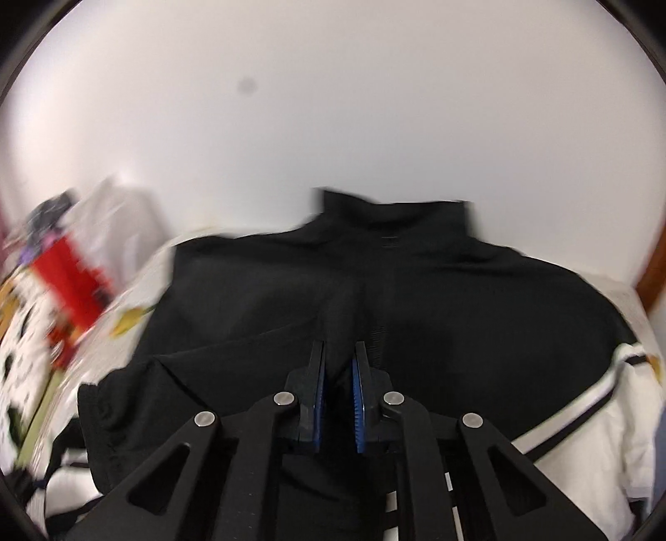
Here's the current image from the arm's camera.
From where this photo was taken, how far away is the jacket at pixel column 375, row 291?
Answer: About 10.8 inches from the camera.
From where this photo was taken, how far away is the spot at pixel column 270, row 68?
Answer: About 9.2 inches from the camera.
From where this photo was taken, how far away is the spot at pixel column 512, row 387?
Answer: About 7.0 inches from the camera.
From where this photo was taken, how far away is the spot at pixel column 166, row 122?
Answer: About 11.8 inches from the camera.
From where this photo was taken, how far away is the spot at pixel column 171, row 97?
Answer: About 10.5 inches from the camera.
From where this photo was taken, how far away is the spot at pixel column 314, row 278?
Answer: About 10.9 inches from the camera.
